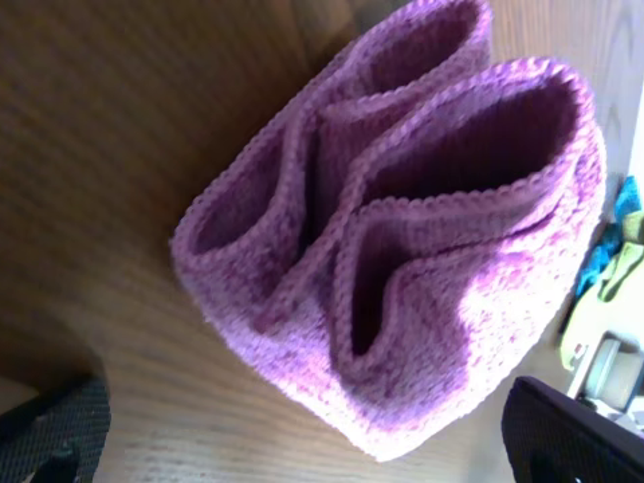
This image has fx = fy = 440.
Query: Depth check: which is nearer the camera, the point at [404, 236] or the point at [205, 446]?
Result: point at [404, 236]
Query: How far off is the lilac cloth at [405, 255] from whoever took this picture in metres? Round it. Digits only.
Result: 0.10
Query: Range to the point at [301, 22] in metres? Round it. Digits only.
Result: 0.11
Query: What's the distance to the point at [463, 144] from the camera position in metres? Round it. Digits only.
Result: 0.10
